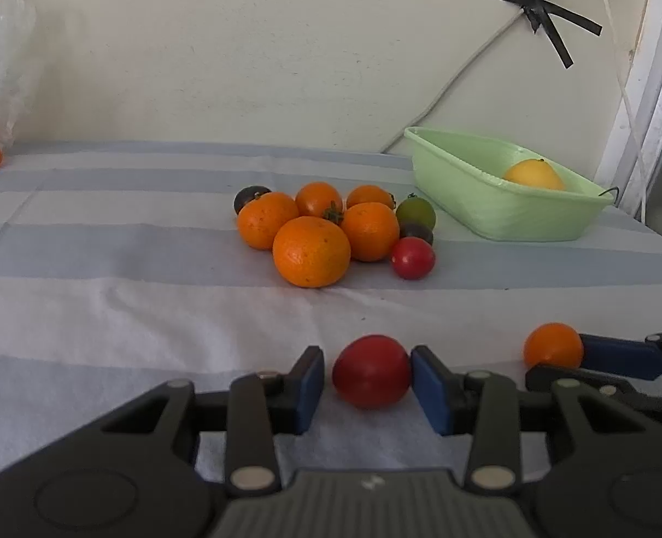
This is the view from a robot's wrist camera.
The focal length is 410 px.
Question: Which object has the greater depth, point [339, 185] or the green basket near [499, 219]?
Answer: point [339, 185]

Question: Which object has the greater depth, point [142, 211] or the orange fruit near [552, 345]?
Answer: point [142, 211]

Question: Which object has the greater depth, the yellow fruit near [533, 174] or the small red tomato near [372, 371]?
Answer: the yellow fruit

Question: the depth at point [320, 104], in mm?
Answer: 469 mm

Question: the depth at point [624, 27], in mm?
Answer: 457 mm

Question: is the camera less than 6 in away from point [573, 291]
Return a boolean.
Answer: false

